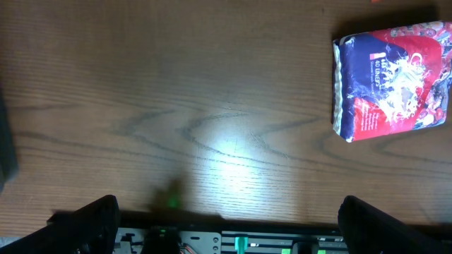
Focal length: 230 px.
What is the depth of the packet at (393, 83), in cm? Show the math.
Physical size ≈ 14.0 cm
Edge pixels: (385, 30), (402, 132)
Size in pixels = √((402 − 385)² + (132 − 30)²) = 103 px
Depth = focal length × physical size / size in pixels = 230 × 14.0 / 103 = 31.3 cm
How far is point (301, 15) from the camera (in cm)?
29.8
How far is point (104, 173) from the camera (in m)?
0.375
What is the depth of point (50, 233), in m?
0.064
